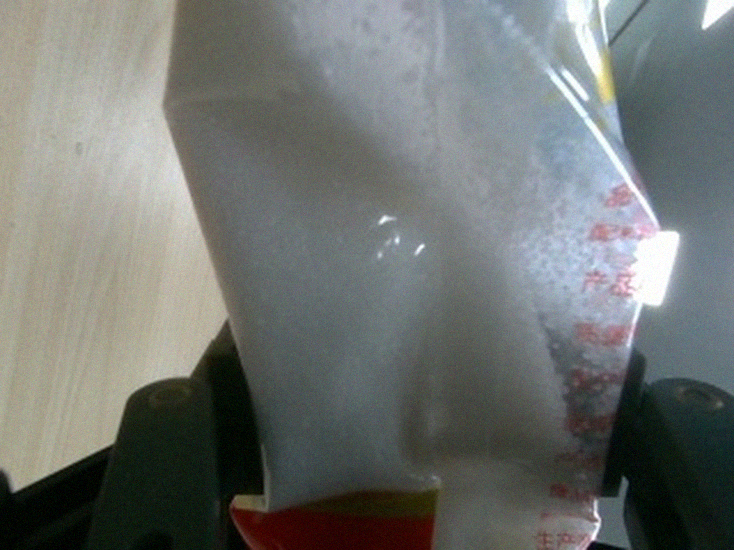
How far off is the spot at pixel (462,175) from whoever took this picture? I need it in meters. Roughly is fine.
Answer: 0.07 metres
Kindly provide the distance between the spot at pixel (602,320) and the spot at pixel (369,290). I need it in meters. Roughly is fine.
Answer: 0.03 metres
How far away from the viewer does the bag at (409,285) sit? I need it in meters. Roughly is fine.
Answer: 0.07 metres
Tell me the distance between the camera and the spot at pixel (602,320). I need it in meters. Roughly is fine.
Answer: 0.07 metres
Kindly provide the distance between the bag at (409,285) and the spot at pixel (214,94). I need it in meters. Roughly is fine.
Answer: 0.04 metres
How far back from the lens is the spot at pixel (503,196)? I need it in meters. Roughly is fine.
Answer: 0.07 metres
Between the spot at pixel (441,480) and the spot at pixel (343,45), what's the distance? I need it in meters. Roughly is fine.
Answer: 0.07 metres
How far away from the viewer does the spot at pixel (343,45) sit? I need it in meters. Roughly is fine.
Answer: 0.06 metres
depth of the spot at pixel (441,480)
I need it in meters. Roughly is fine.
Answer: 0.08 metres
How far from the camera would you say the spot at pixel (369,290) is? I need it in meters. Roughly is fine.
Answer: 0.07 metres
